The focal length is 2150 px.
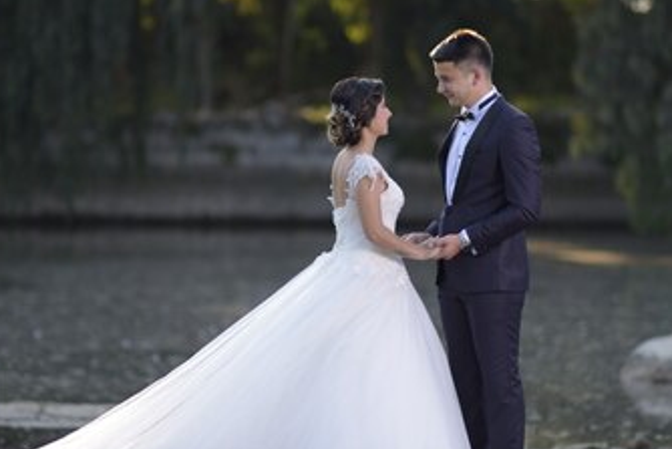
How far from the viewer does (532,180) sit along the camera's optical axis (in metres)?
7.70

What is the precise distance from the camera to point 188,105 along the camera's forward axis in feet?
122

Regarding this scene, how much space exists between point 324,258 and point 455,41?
0.92 meters

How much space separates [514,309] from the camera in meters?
7.75

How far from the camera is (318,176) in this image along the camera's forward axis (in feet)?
137

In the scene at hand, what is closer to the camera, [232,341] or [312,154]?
[232,341]

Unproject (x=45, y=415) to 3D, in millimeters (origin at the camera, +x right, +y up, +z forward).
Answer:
(-1815, -1193, 13416)

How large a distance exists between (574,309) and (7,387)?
9.51m

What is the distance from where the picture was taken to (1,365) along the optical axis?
1732 centimetres

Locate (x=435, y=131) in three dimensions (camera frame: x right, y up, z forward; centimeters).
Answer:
(195, 181, 4198)

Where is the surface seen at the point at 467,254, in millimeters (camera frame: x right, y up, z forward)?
(472, -108, 7690)

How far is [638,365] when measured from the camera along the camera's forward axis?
16838mm

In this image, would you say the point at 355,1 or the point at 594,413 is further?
the point at 355,1

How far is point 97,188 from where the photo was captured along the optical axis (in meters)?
39.6

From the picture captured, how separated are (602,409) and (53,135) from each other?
23.7m

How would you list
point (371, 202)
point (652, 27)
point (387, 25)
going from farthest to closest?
1. point (387, 25)
2. point (652, 27)
3. point (371, 202)

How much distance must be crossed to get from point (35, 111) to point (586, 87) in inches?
473

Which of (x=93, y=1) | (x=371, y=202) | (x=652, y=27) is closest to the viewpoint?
(x=371, y=202)

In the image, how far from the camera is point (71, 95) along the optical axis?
117 ft

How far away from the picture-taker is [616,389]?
52.6 feet

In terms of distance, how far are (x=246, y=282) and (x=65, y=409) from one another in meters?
13.3

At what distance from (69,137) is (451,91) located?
28.7 metres
